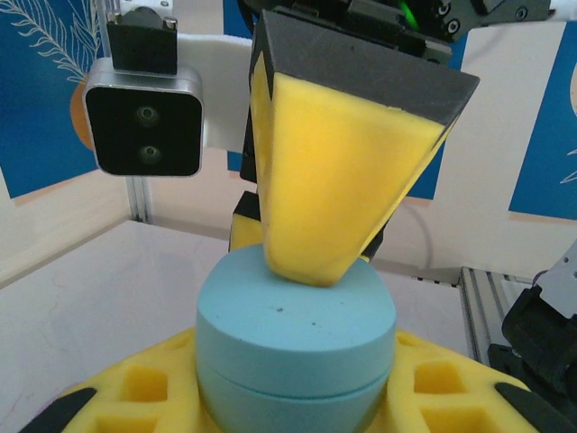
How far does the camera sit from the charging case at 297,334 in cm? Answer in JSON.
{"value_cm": 6}
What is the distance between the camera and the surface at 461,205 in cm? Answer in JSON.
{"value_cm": 63}
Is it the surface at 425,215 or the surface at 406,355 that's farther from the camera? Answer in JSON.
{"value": "surface at 425,215"}
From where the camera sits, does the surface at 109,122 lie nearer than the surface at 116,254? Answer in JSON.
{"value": true}
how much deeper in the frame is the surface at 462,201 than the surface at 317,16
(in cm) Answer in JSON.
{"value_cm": 51}
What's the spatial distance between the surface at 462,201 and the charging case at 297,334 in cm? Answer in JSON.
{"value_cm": 65}
